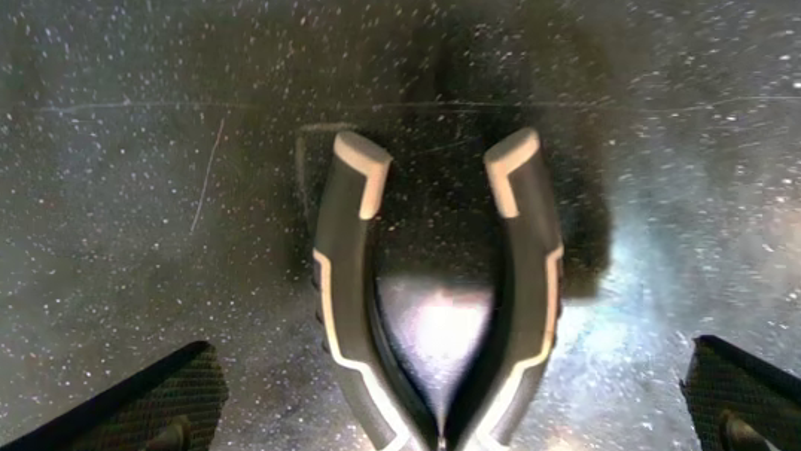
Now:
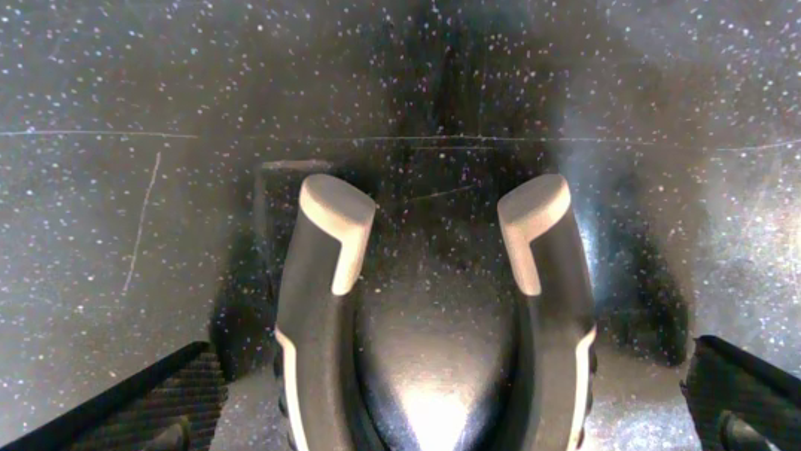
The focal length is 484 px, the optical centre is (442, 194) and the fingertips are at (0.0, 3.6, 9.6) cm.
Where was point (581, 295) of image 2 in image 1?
[549, 218]
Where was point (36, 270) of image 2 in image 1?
[124, 214]
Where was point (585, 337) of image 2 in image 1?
[554, 251]
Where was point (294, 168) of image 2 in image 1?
[327, 129]
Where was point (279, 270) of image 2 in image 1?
[314, 210]
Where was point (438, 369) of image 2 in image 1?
[440, 293]
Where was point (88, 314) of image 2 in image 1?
[162, 251]
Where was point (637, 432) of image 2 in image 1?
[604, 348]
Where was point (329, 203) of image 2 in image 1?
[357, 148]
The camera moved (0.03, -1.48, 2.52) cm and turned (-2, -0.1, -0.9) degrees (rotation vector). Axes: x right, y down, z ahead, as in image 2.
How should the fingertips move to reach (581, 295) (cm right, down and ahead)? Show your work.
Same point in image 1: (549, 218)
Lens distortion: small
Without the rotation = (549, 218) rotated by (2, 0.1, 0.9) degrees = (550, 203)
Parallax in y = 203 - 295 = -92 px
Pixels from centre = 203 - 194 = 9 px
Depth = (focal length × move down - pixels from centre × move ahead) / parallax = (484 × (-1.48) - 9 × 2.52) / (-92) = (-716.32 - 22.68) / (-92) = -739 / (-92) = 8.0 cm
Right of the camera = (x - centre x) × depth / focal length = (581 - 442) × 8.0 / 484 = 2.3 cm
Down from the camera = (y - centre y) × depth / focal length = (295 - 194) × 8.0 / 484 = 1.7 cm
From the fingertips = (right, down, depth) - fingertips = (2.3, 1.7, 8.0) - (0.0, 3.6, 9.6) = (2.3, -1.9, -1.6) cm
Would the fingertips close on that exact spot? no
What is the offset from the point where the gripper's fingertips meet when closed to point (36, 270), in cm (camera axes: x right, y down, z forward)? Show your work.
Same point in image 1: (124, 214)
Lens distortion: small
Without the rotation = (124, 214) rotated by (2, 0.1, 0.9) degrees = (125, 192)
Parallax in x = 125 - 36 = 89 px
Pixels from centre = 125 - 442 = -317 px
Depth = (focal length × move right - pixels from centre × move ahead) / parallax = (484 × 0.03 - (-317) × 2.52) / 89 = (14.52 - (-798.84)) / 89 = 813.36 / 89 = 9.1 cm
Right of the camera = (x - centre x) × depth / focal length = (36 - 442) × 9.1 / 484 = -7.6 cm
Down from the camera = (y - centre y) × depth / focal length = (270 - 194) × 9.1 / 484 = 1.4 cm
From the fingertips = (right, down, depth) - fingertips = (-7.6, 1.4, 9.1) - (0.0, 3.6, 9.6) = (-7.6, -2.2, -0.5) cm
Would the fingertips close on that exact spot? no
